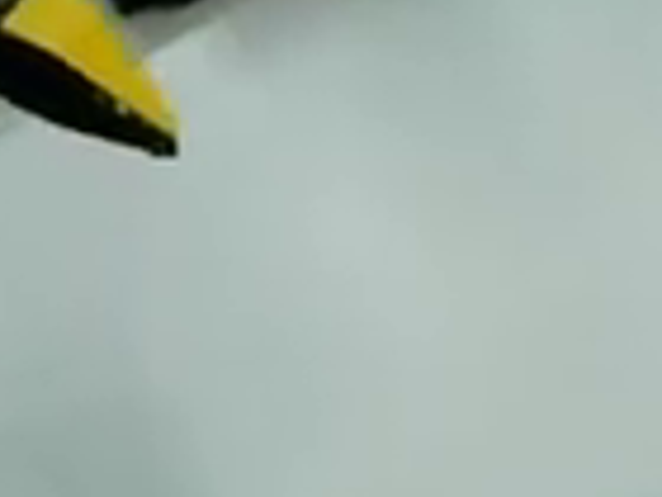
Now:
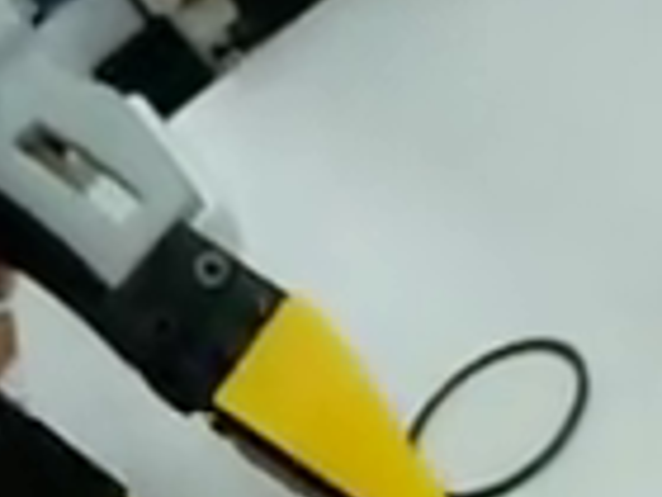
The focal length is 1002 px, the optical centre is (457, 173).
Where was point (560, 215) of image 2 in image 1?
[509, 392]
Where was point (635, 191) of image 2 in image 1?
[593, 397]
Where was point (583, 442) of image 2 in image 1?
out of view
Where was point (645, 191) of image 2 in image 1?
[603, 401]
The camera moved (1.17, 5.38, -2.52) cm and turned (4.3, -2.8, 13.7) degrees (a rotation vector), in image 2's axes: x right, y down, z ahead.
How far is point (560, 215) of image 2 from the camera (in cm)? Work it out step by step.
Match in image 1: (509, 392)
Lens distortion: small
Corrected for the turn = (509, 392) rotated by (-4.3, 2.8, -13.7) degrees = (620, 448)
Parallax in y = 448 − 215 = 233 px
Pixels from centre = 448 − 173 = 275 px
Depth = (focal length × move down − pixels from centre × move ahead) ÷ parallax = (1002 × 5.38 − 275 × (-2.52)) ÷ 233 = (5390.76 − (-693)) ÷ 233 = 6083.76 ÷ 233 = 26.1 cm
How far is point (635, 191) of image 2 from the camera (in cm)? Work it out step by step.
Match in image 1: (593, 397)
Lens distortion: small
Corrected for the turn = (593, 397) rotated by (-4.3, 2.8, -13.7) degrees = (706, 433)
Parallax in y = 433 − 191 = 242 px
Pixels from centre = 433 − 173 = 260 px
Depth = (focal length × move down − pixels from centre × move ahead) ÷ parallax = (1002 × 5.38 − 260 × (-2.52)) ÷ 242 = (5390.76 − (-655.2)) ÷ 242 = 6045.96 ÷ 242 = 25.0 cm
